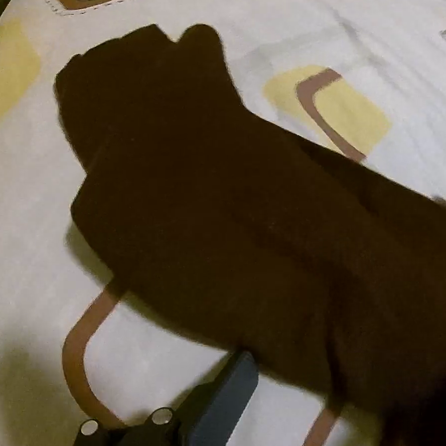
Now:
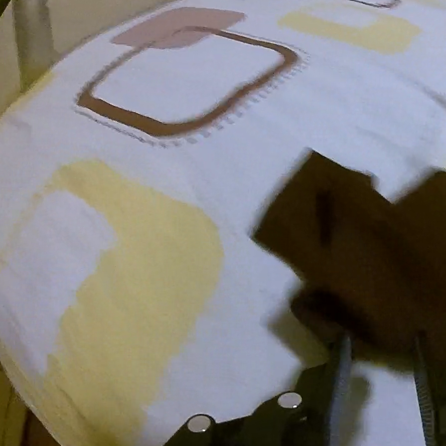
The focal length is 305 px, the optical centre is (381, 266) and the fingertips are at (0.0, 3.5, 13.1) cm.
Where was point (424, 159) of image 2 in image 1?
[271, 55]
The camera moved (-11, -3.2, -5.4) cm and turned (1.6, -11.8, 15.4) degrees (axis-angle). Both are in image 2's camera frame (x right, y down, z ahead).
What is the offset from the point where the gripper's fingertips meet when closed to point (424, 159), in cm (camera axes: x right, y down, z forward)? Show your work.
Same point in image 1: (271, 55)
Lens distortion: too large to triangulate
Depth by eye ≈ 23.6 cm
Right of the camera ≈ 3.5 cm
Down from the camera ≈ -8.7 cm
From the fingertips = (right, down, depth) - fingertips = (3.5, -8.7, 23.6) - (0.0, 3.5, 13.1) = (3.5, -12.2, 10.5) cm
Between the fingers? no
